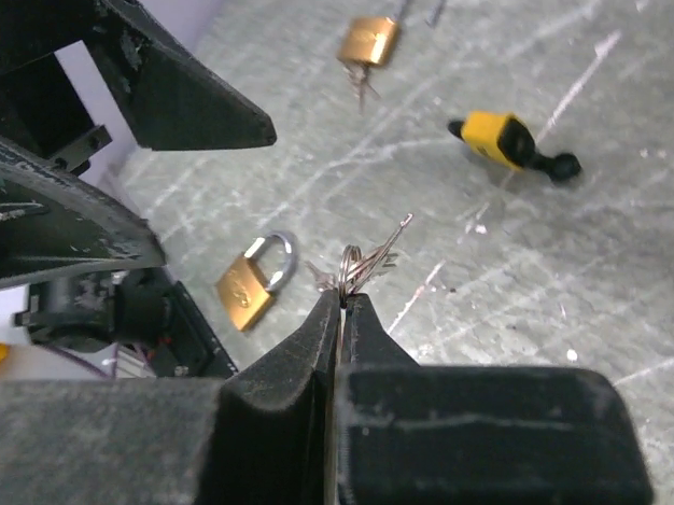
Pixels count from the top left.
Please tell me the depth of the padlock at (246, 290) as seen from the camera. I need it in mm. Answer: 471 millimeters
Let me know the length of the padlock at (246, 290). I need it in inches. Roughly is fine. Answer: 4 inches
